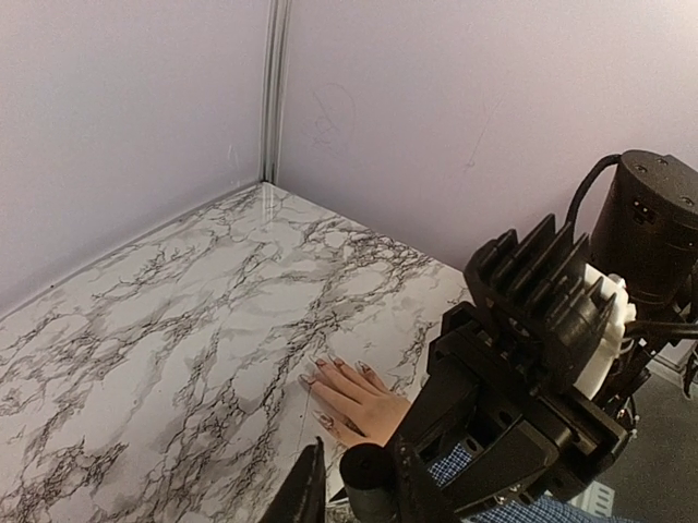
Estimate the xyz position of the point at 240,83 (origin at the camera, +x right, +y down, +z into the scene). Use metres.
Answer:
(-0.236, -0.380, 0.664)

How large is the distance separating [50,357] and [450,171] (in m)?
0.700

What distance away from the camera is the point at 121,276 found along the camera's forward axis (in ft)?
1.673

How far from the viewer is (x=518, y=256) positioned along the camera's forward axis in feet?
0.267

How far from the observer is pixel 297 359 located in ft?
1.473

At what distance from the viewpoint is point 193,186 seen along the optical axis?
27.12 inches

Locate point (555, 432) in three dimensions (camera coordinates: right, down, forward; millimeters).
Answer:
(73, 60, 112)

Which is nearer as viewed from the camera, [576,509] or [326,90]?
[576,509]

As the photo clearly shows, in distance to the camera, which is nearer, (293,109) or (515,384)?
(515,384)

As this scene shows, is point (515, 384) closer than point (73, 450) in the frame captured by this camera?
Yes

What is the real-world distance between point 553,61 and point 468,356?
0.532m

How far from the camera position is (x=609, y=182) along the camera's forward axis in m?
0.477

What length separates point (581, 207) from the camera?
0.523 metres

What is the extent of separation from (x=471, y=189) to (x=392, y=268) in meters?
0.202

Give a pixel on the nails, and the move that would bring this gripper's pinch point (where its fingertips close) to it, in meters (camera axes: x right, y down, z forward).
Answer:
(339,361), offset (-0.021, 0.059, 0.344)

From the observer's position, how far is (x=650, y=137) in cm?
41.3

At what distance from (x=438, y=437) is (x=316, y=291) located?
427 millimetres

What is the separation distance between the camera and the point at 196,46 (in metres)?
0.535
